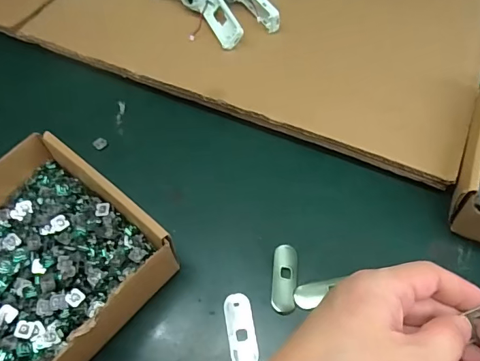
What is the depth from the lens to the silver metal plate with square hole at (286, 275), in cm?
30.0
